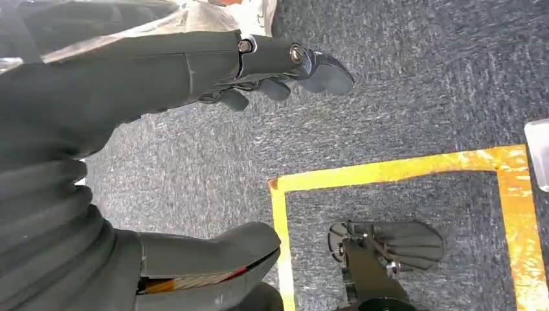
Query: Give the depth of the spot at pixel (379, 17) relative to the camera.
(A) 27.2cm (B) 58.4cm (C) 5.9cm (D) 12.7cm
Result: B
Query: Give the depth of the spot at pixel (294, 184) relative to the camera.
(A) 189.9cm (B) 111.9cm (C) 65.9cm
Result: C
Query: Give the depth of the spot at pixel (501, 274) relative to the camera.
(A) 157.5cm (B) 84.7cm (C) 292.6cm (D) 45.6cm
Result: D
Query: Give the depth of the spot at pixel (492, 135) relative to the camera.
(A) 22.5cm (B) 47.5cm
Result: B
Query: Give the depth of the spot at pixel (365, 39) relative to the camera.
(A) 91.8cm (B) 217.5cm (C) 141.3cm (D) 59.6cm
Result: D
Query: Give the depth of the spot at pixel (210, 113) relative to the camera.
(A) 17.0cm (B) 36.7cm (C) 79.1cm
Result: C
